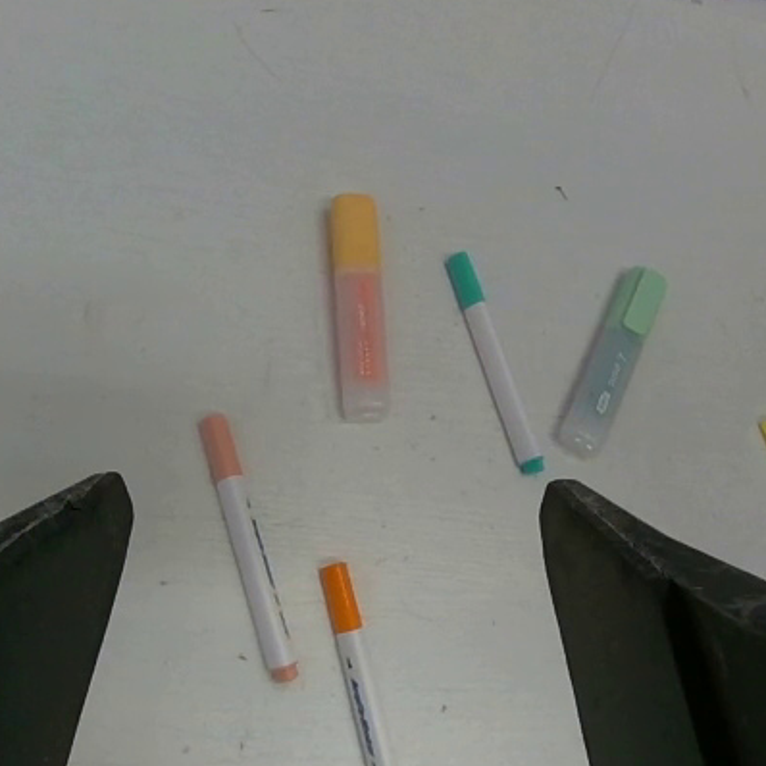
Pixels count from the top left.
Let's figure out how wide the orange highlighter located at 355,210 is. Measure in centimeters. 2.4 centimeters
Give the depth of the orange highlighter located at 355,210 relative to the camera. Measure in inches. 15.2 inches
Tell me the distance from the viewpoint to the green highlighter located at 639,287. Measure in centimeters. 41.4 centimeters
